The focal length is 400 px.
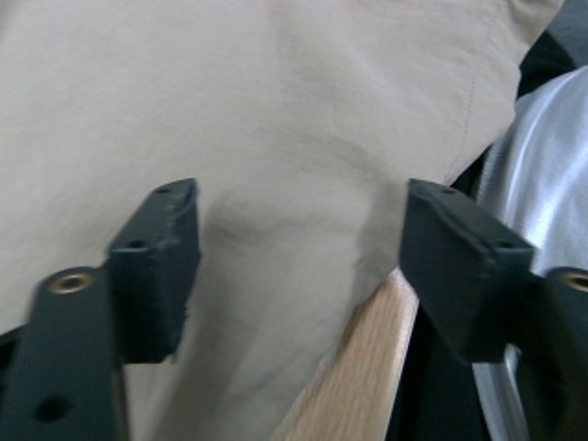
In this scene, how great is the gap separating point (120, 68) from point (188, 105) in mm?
30

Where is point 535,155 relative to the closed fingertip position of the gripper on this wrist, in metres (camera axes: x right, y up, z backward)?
(0.095, 0.029, -0.057)

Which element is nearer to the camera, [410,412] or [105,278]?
[105,278]

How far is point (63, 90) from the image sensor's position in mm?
142

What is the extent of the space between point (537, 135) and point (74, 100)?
0.612 feet

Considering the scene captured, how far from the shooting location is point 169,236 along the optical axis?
3.14 inches

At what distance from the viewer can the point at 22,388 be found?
2.00 inches

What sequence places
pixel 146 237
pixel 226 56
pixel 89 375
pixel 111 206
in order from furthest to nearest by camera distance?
pixel 226 56 → pixel 111 206 → pixel 146 237 → pixel 89 375

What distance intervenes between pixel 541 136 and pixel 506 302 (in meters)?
0.12

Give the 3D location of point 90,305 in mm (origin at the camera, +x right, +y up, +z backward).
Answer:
(-34, -14, -65)

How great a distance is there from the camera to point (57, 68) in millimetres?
143

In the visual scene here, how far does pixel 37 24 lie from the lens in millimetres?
145

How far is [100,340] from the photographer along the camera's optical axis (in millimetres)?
59

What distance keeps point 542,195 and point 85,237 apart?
0.17 meters

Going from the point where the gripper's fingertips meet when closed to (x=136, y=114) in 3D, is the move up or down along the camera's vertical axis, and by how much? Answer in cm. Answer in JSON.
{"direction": "up", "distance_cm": 4.1}

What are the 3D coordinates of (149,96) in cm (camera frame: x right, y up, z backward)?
(-5.4, 4.6, -14.6)

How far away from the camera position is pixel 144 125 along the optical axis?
14.3cm

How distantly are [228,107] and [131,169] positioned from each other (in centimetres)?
4.2

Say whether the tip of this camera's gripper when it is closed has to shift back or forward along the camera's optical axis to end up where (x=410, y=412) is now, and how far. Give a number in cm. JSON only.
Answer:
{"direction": "forward", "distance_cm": 3.3}

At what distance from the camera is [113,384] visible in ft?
0.17

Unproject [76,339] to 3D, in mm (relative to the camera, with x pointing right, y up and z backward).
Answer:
(-33, -18, -59)

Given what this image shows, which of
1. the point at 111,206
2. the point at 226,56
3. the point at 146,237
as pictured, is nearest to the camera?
the point at 146,237

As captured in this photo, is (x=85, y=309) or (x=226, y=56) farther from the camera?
(x=226, y=56)

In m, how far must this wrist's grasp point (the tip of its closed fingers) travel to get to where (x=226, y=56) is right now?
0.08

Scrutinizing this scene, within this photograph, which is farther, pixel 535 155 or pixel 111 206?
pixel 535 155

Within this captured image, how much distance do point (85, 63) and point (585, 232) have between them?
191 millimetres

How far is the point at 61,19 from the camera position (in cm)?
14.8
